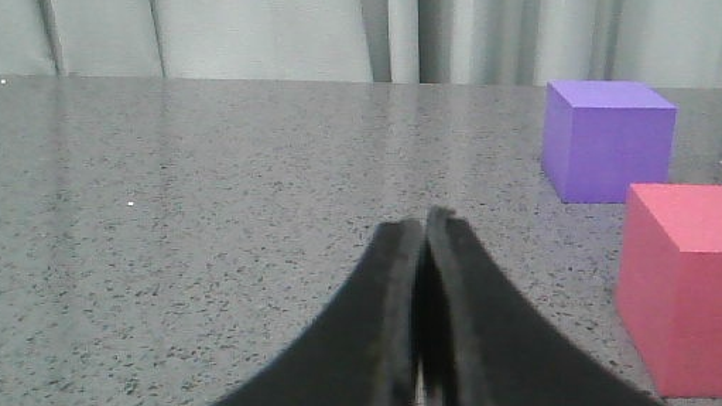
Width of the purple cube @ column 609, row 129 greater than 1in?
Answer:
yes
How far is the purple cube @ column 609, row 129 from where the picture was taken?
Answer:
39.9cm
